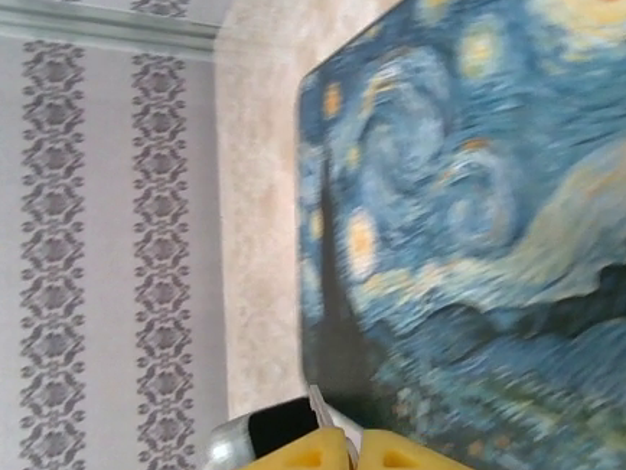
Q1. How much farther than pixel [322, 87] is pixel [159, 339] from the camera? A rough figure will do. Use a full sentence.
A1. With pixel [322, 87] set to zero depth, pixel [159, 339] sits at 56 centimeters.

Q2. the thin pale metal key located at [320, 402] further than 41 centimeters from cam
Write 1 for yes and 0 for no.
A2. 0

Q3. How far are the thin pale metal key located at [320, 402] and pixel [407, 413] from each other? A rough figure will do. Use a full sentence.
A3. The direct distance between the thin pale metal key located at [320, 402] and pixel [407, 413] works out to 6 centimeters.

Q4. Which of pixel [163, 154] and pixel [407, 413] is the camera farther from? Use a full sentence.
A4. Between pixel [163, 154] and pixel [407, 413], the object deeper in the scene is pixel [163, 154].

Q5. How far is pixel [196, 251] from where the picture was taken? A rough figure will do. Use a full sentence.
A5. As far as I can tell, pixel [196, 251] is 80 centimeters from the camera.

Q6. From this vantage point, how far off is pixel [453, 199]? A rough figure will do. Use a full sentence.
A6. Pixel [453, 199] sits 13 centimeters from the camera.

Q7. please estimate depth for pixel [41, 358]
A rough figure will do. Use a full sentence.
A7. The depth of pixel [41, 358] is 71 centimeters.

